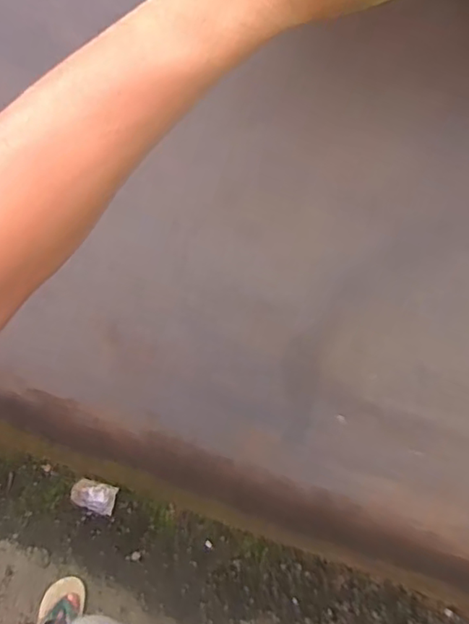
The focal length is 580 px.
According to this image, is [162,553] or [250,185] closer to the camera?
[250,185]

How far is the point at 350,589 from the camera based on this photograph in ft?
4.67

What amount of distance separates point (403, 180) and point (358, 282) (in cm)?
14.3

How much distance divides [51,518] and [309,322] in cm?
111.7

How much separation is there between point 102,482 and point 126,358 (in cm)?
79.4

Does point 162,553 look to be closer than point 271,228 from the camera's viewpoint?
No

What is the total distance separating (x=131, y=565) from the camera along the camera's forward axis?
1.41m

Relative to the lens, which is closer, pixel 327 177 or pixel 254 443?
pixel 327 177

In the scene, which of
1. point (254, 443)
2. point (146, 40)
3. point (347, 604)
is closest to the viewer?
point (146, 40)

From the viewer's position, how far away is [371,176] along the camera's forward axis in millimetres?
449

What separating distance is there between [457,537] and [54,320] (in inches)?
31.49

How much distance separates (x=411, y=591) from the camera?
1416 millimetres

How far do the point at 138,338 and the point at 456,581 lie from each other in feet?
2.72

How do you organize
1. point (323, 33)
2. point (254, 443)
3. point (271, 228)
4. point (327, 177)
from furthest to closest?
point (254, 443), point (271, 228), point (327, 177), point (323, 33)

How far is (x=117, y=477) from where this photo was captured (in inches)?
60.81

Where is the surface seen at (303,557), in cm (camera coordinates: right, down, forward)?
(17.4, 61.8, 144.2)

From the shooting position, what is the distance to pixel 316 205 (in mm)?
493

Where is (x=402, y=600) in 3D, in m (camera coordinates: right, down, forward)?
(0.411, 0.708, 1.412)

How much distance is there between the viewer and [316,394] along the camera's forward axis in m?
0.77

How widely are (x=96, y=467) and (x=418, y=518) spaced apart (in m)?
0.88

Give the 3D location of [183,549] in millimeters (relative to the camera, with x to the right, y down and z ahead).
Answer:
(-129, 596, 1436)

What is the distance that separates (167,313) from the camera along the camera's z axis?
72.2cm

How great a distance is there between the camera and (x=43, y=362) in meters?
0.94
